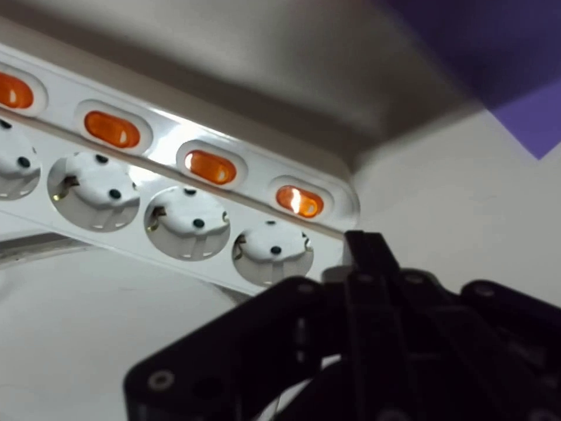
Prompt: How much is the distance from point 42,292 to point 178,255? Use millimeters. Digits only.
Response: 117

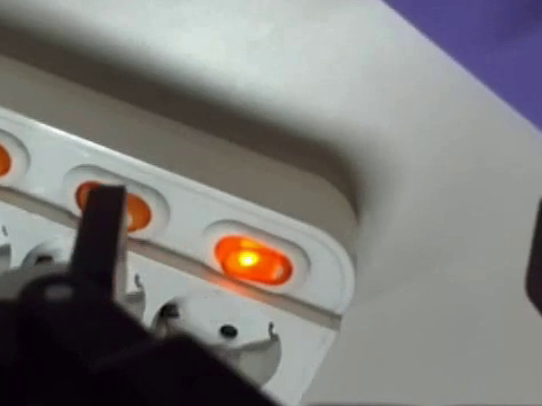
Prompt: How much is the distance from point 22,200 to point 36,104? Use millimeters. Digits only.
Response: 29

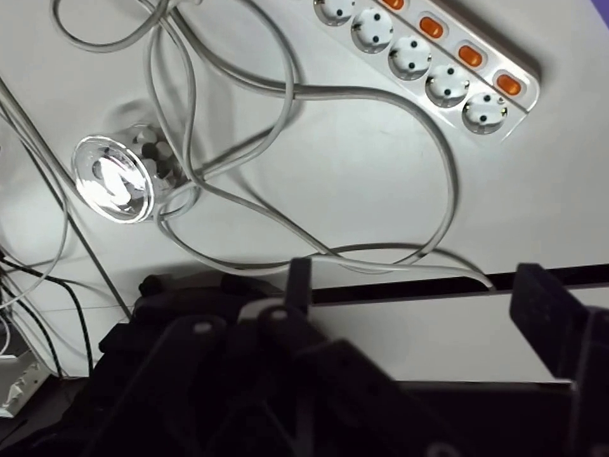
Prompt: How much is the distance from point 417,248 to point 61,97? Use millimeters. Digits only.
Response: 512

